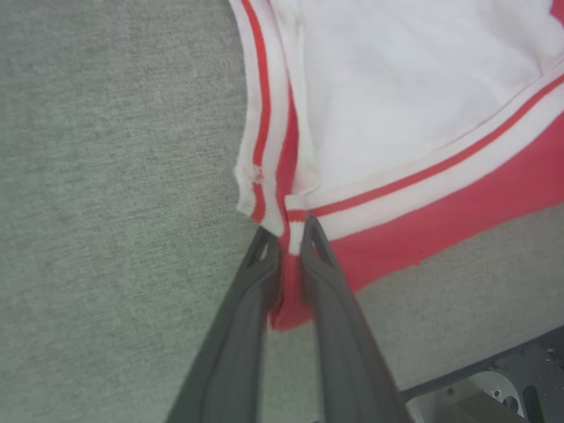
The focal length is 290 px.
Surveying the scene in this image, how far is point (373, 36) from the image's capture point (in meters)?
0.118

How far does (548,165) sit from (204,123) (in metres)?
0.158

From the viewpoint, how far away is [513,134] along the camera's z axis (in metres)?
0.119

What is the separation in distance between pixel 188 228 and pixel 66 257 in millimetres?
46

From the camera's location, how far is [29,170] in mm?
113

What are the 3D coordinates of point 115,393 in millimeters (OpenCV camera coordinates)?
(-65, 71, 117)

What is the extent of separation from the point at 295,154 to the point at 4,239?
4.51 inches

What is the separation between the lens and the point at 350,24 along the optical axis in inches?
4.58

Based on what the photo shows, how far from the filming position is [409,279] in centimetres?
12.6

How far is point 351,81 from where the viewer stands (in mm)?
117

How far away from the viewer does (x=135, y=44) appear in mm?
115

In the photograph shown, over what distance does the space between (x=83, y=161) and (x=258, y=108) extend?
7.0 cm

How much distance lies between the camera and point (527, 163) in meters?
0.123

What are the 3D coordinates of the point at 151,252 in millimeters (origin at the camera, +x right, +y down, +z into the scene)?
(-50, 16, 116)

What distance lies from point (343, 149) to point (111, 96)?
0.307 feet

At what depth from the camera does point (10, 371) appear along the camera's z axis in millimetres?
112

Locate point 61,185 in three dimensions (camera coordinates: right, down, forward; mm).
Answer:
(-84, -10, 113)

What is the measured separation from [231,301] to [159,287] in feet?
0.197
